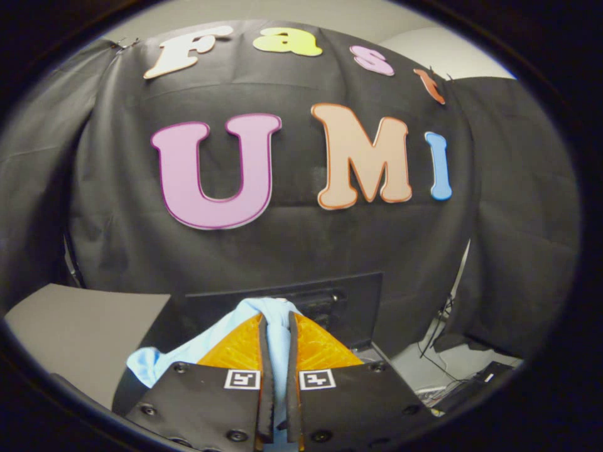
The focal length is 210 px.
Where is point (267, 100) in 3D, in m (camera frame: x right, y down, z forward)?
(-0.074, -0.356, 0.411)

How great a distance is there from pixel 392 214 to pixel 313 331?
0.528 meters

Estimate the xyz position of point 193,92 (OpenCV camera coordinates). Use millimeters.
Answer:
(-268, -406, 367)

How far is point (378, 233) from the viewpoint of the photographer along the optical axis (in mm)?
552

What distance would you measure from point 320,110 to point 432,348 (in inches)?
58.30

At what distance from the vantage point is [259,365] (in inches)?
2.63

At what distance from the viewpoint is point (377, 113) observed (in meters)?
0.474

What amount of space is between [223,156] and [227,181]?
70mm

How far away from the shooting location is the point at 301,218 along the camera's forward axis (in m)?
0.488

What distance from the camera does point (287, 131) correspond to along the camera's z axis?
1.428ft

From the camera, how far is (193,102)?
37.4 centimetres

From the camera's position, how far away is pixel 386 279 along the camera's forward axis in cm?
60.1

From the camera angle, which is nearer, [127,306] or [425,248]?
[127,306]

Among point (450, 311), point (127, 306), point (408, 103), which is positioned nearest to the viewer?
point (127, 306)

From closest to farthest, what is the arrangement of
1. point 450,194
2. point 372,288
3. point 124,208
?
point 372,288, point 124,208, point 450,194

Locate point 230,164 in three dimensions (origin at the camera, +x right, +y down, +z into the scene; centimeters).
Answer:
(-16.0, -16.2, 43.2)

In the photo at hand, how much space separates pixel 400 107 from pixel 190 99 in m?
0.612

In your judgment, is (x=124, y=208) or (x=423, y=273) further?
(x=423, y=273)

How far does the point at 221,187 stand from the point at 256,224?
5.08 inches

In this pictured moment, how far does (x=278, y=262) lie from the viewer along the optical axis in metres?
0.503

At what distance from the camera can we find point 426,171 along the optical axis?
1.840 ft

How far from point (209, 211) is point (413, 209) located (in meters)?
0.575

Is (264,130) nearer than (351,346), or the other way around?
(351,346)
